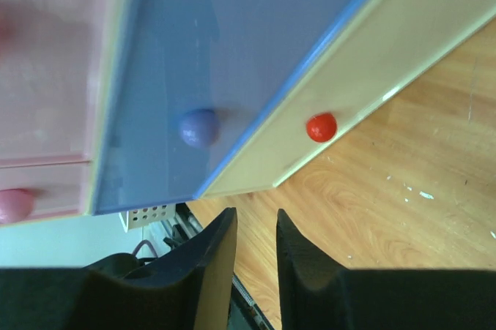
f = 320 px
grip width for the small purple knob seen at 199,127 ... 1.8 cm.
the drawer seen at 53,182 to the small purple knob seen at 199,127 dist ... 8.7 cm.
